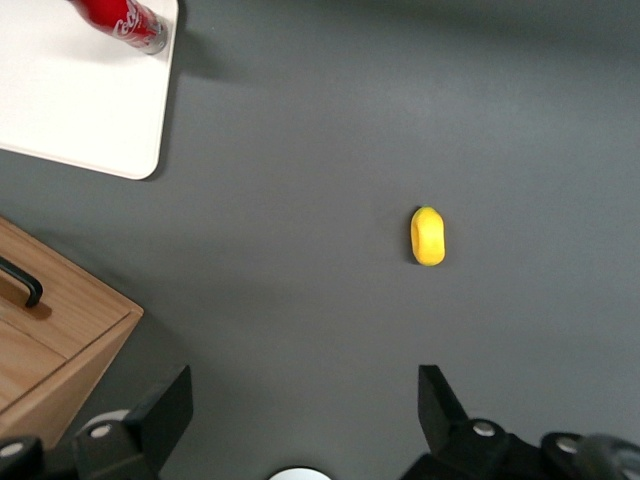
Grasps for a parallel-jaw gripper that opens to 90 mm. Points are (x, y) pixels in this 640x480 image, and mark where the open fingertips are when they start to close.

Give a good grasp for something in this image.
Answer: [[404, 236], [445, 233]]

